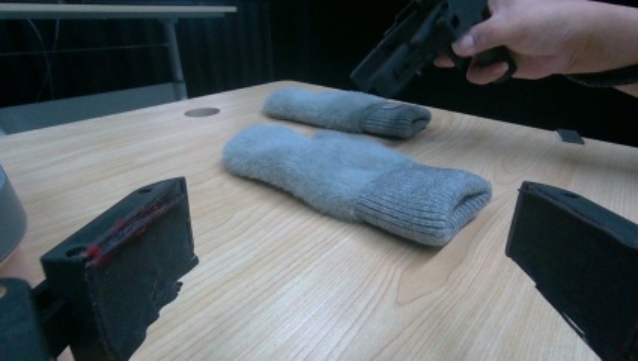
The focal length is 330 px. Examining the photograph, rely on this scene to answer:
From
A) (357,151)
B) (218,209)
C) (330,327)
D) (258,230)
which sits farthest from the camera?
(357,151)

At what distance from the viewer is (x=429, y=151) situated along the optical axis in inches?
13.74

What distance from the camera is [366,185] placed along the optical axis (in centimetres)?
22.7

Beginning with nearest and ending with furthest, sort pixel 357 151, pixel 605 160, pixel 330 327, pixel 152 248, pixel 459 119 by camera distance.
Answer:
pixel 152 248
pixel 330 327
pixel 357 151
pixel 605 160
pixel 459 119

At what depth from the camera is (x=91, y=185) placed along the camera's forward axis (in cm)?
27.9

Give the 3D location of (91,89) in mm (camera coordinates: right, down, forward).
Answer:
(-690, -276, 979)

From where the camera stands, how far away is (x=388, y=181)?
0.222m

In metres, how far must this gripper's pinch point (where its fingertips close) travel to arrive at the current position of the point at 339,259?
0.094

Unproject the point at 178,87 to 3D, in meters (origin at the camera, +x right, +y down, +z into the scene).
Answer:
(-0.477, -0.314, 1.101)

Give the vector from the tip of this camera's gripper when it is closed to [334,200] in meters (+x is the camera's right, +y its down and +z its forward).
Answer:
(0.001, 0.007, 0.118)

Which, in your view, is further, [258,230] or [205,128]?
[205,128]

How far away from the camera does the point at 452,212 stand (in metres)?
0.200

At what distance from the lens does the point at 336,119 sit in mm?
399

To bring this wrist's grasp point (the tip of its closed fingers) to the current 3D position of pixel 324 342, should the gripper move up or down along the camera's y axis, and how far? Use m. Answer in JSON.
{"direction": "down", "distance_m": 0.066}

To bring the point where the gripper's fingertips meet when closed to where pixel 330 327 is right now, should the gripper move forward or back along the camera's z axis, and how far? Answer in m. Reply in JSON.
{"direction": "forward", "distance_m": 0.042}

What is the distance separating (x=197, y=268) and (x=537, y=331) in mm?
179

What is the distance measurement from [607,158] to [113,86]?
1191 millimetres

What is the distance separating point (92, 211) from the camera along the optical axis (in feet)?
0.801

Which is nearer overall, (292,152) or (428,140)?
(292,152)

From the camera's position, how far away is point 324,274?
0.615ft

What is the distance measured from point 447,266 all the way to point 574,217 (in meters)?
0.129

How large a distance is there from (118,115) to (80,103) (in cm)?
65.4

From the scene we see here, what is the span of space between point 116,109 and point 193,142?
0.828 m

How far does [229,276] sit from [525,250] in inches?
5.87

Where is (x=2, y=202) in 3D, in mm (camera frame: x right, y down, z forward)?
(-85, 6, 87)

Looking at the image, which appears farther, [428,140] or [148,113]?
[148,113]

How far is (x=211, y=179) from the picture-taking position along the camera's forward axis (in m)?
0.289
